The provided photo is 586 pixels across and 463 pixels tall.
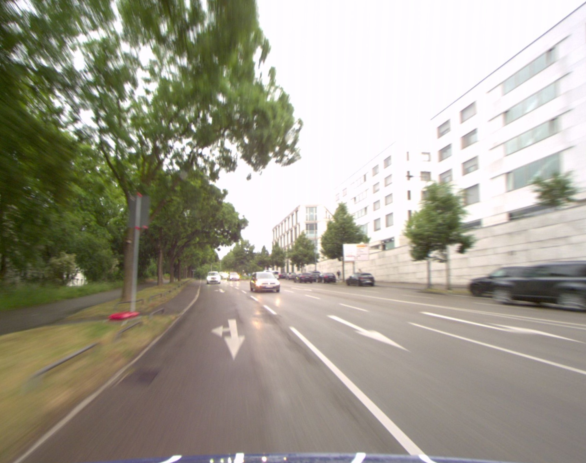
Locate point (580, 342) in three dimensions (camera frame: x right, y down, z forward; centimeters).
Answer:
(606, 246, 853)

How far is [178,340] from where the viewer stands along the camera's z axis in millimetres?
8335

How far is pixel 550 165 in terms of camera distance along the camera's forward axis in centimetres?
3440

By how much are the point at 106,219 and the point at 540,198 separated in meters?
41.7

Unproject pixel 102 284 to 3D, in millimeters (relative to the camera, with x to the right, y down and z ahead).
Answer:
(-13159, 3524, 22450)

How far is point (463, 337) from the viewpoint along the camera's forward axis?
9.13 meters

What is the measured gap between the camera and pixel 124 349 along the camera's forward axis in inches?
252

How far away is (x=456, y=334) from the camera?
30.8ft

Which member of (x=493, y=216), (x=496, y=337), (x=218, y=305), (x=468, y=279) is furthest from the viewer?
(x=493, y=216)

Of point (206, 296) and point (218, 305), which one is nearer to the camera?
point (218, 305)

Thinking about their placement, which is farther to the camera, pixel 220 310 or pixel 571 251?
pixel 571 251

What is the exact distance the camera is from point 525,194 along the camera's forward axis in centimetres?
3577

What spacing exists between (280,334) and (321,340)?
1368 mm

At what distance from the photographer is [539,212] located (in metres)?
34.3

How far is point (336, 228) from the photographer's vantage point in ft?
147

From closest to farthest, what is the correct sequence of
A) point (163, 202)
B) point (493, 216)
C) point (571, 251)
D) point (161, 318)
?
1. point (161, 318)
2. point (163, 202)
3. point (571, 251)
4. point (493, 216)

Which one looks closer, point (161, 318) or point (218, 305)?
point (161, 318)

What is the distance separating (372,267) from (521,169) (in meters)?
20.9

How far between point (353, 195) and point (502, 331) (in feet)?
207

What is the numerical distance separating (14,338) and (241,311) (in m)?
8.22

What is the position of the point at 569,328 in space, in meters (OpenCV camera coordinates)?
(7.51, 2.79, 11.00)

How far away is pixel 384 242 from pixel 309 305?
44.8 meters

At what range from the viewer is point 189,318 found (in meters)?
12.1
